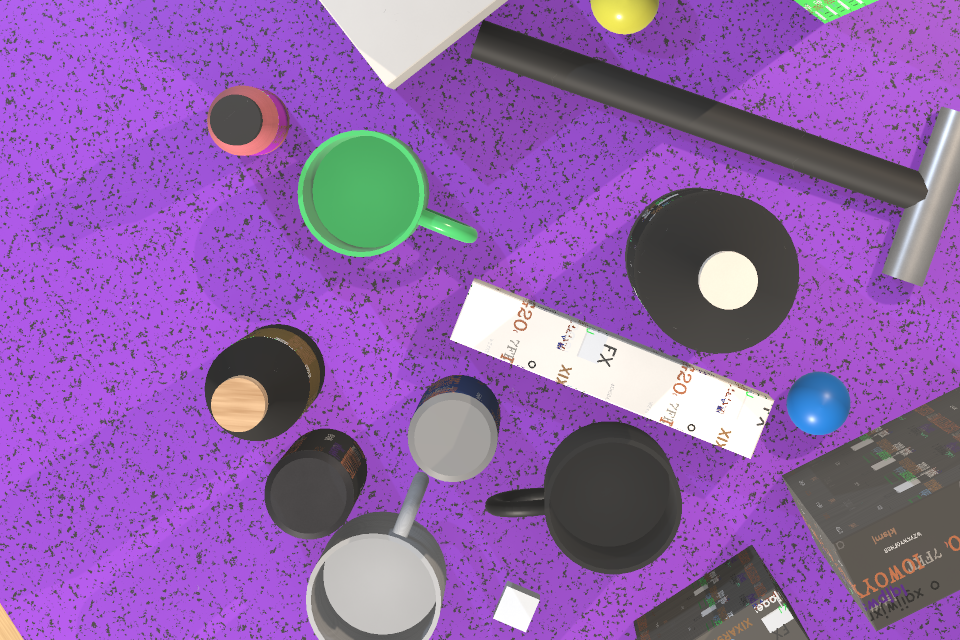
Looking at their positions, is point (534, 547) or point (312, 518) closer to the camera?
point (312, 518)

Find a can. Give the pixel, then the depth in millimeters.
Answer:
(316, 484), 1599 millimeters

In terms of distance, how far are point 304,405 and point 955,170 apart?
0.434 metres

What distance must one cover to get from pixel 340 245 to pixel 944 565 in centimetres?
44.6

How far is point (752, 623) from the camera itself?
1.563m

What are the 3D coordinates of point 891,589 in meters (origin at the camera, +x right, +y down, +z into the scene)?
(0.217, 0.142, 1.431)

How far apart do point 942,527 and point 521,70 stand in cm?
43.4

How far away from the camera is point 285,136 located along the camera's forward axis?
171.5cm

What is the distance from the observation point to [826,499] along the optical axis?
1564mm

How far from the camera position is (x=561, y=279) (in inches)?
67.82

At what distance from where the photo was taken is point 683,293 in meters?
1.450

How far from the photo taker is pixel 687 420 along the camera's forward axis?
1682 millimetres

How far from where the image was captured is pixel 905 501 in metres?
1.441

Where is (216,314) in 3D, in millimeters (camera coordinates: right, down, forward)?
(-168, -4, 1729)

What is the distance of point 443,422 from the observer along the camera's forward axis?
5.234 ft

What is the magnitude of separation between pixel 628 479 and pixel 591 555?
70 mm

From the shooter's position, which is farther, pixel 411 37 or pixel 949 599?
pixel 949 599
